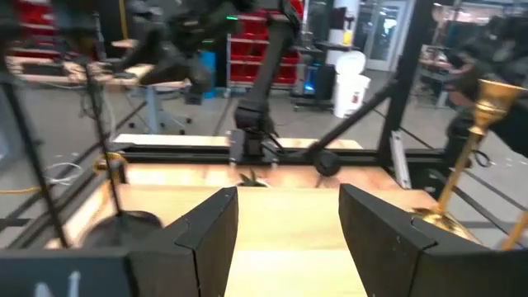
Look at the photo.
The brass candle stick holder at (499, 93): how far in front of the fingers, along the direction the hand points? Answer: 12.1 centimeters.
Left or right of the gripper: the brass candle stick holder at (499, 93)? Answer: Right.
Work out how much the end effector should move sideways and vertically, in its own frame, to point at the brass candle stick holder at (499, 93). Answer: Right: 17.8 centimeters; up: 2.6 centimeters.
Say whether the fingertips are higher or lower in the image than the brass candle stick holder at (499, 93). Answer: Lower.
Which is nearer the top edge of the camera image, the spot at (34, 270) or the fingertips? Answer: The fingertips.
